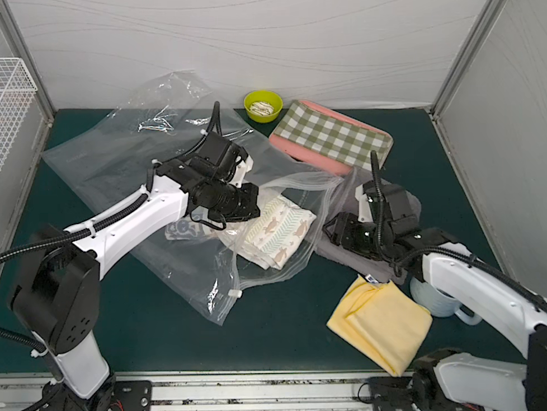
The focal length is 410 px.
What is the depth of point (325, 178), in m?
0.93
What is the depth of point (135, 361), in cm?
80.6
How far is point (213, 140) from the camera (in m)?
0.69
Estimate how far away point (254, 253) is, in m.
0.92
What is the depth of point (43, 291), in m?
0.48
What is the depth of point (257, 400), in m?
0.77
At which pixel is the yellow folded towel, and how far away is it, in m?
(384, 321), 0.840 m
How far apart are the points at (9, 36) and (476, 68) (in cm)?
123.2
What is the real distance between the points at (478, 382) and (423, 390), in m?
0.13
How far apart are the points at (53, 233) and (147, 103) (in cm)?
73.4
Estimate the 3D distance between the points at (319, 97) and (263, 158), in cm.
30.3
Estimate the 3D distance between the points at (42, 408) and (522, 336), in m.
0.77
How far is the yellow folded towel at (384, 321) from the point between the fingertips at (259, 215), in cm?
33.6
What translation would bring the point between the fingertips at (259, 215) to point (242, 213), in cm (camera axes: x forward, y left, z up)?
-9.7, 3.8, 2.0
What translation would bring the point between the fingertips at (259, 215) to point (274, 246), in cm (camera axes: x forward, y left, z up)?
6.4, -4.0, -8.0
